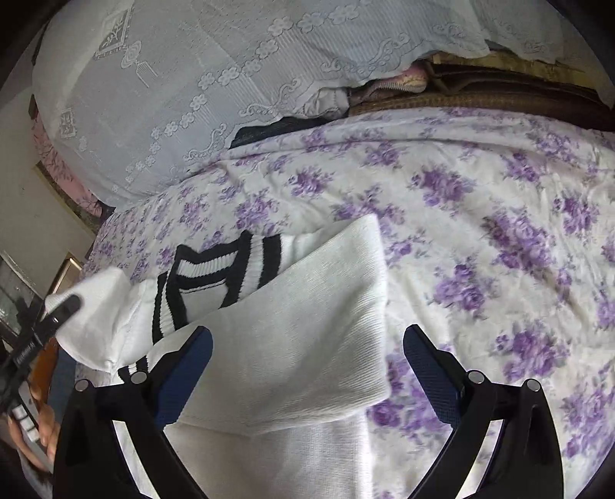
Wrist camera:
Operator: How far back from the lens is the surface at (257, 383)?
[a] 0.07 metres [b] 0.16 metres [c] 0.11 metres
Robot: b
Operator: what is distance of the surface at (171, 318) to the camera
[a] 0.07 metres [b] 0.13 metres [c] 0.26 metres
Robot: c
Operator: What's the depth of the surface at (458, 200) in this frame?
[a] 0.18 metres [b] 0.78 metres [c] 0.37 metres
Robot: a
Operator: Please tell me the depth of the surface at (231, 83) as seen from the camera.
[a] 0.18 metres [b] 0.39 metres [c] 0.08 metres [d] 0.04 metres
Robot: b
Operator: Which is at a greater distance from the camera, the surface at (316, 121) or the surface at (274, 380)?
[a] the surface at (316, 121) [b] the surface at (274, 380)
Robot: a
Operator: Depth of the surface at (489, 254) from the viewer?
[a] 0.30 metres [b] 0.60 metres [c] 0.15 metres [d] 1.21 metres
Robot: c
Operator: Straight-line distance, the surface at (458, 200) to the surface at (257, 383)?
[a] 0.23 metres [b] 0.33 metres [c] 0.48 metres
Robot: a
